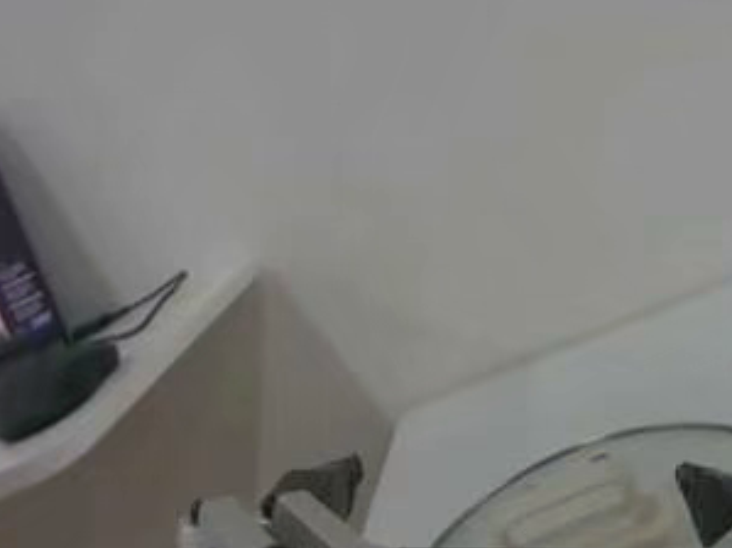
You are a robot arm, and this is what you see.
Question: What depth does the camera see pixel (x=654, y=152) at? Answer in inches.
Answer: 26.8 in

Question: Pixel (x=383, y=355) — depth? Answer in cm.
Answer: 80.4 cm

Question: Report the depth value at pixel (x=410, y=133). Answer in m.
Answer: 0.726 m

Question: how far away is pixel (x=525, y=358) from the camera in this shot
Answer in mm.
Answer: 771 mm

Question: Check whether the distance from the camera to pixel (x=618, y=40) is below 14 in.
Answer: no

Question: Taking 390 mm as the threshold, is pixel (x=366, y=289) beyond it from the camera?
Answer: yes

